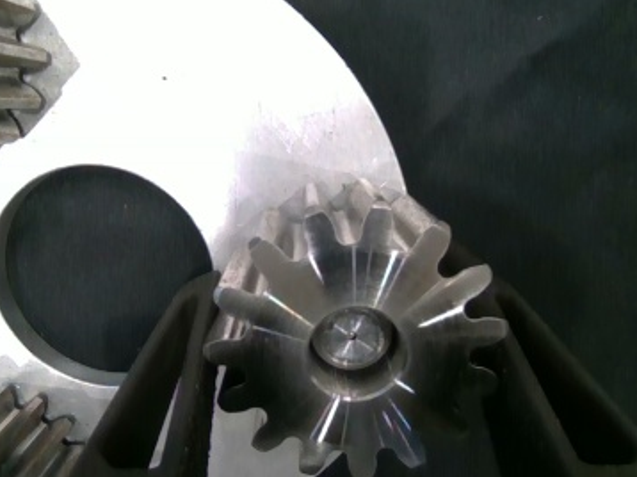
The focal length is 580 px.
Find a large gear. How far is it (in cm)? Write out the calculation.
Position in the image: (346, 340)
Opposite edges: (268, 449), (435, 221)
Size in the image = sqrt((435 - 268)^2 + (449 - 221)^2) = 283 px
Real size ≈ 4.6 cm
Depth = focal length * real size / size in the image = 580 * 4.6 / 283 = 9.4 cm
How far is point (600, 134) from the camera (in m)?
0.116
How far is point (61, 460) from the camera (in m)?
0.130
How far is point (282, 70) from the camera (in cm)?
11.0
